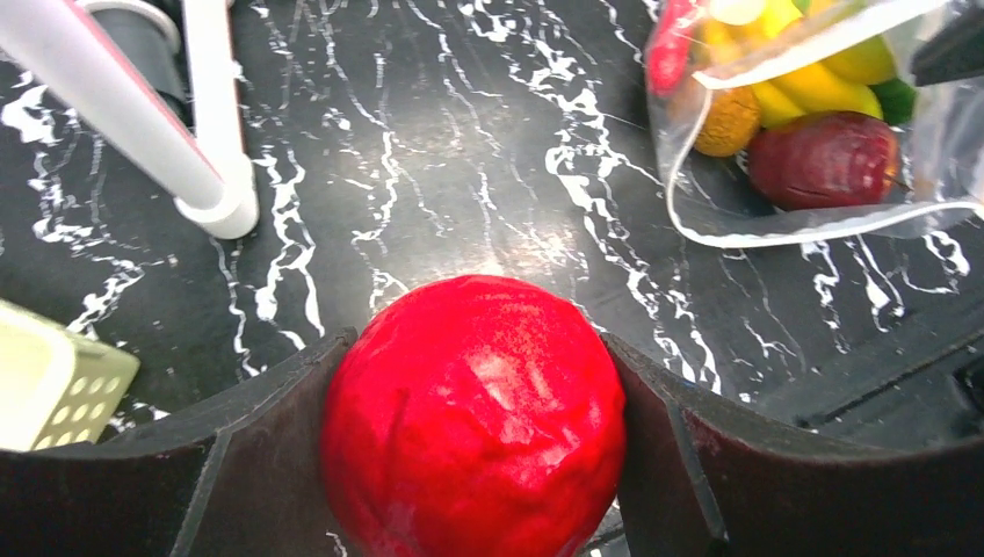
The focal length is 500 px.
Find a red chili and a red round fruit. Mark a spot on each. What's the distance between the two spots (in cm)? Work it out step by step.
Red chili: pixel (664, 63), depth ≈ 33.1 cm
Red round fruit: pixel (472, 434), depth ≈ 9.2 cm
Difference in the image plane ≈ 21.3 cm
Depth difference = 33.1 - 9.2 = 23.9 cm
Straight-line distance = √(difference in the image plane² + depth difference²) = √(21.3² + 23.9²) = 32.0 cm
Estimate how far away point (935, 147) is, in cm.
27.7
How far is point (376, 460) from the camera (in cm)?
9.5
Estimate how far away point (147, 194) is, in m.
0.315
